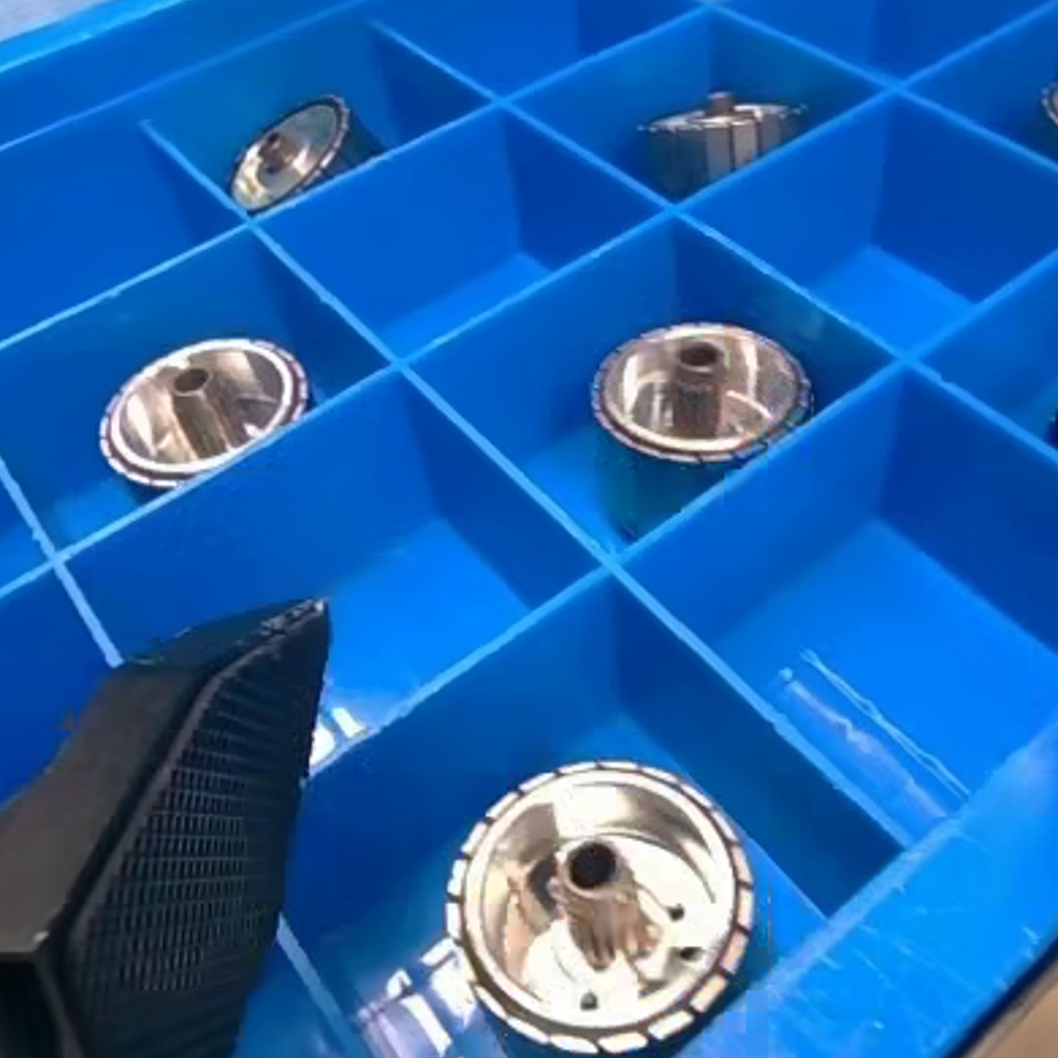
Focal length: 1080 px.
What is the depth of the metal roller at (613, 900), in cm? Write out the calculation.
True size: about 3.5 cm
Opposite edges: (488, 1017), (715, 806)
Size in the image = sqrt((715 - 488)^2 + (1017 - 806)^2) = 310 px
Distance = focal length * true size / size in the image = 1080 * 3.5 / 310 = 12.2 cm
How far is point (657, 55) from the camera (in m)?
0.22
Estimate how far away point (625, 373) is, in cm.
17.8
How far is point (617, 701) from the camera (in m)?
0.16
